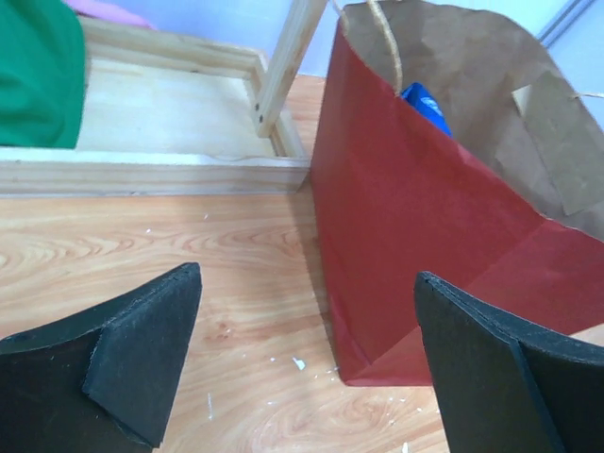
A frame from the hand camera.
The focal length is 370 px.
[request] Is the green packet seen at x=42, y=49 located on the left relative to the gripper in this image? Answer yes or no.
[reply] Yes.
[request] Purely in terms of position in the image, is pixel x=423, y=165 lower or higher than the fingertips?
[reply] Higher.
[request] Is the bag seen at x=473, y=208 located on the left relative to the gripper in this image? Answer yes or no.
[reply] No.
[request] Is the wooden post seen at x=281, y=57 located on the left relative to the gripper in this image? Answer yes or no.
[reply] Yes.
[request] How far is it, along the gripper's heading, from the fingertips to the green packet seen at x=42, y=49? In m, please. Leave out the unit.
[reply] 0.305
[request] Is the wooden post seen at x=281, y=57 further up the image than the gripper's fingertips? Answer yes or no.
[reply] Yes.
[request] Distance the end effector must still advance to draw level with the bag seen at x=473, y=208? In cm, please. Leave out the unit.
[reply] 6.9
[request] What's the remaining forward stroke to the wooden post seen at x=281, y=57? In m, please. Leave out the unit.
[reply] 0.357
